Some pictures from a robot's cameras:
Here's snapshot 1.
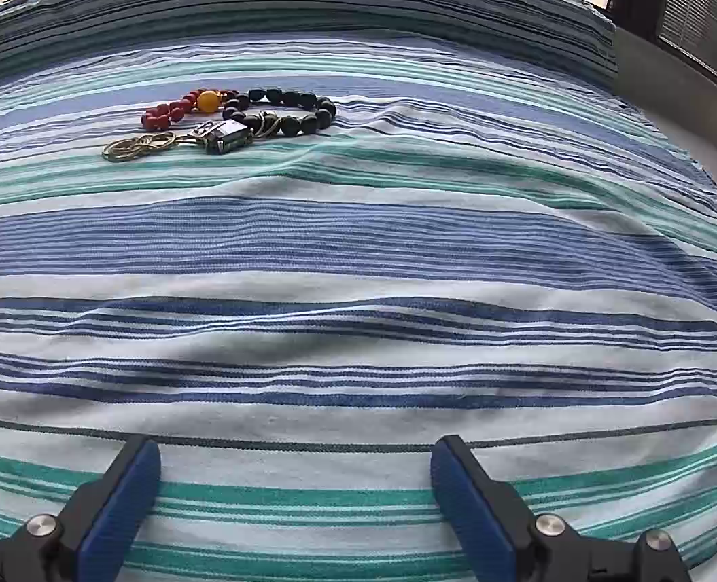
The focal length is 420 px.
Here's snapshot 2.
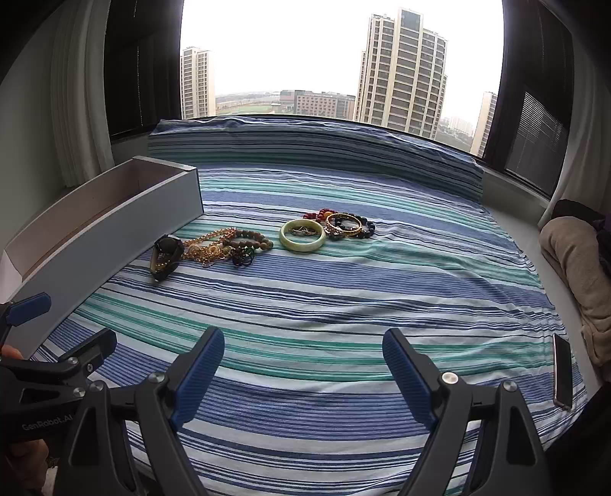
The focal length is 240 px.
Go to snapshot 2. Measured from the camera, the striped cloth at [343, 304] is 29.8 cm away.
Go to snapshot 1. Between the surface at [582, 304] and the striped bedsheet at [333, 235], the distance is 11.8 cm.
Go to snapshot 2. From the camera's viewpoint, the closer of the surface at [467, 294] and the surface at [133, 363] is the surface at [133, 363].
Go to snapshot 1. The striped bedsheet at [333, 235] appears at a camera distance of 18.1 cm.
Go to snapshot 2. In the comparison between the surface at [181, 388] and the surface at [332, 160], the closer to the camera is the surface at [181, 388].
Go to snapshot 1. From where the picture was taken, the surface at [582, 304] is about 17.3 cm away.
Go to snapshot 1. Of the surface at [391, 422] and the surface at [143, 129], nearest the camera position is the surface at [391, 422].
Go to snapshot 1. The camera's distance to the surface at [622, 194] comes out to 25.6 cm.
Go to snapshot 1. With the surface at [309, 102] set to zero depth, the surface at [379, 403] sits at -15.4 cm.
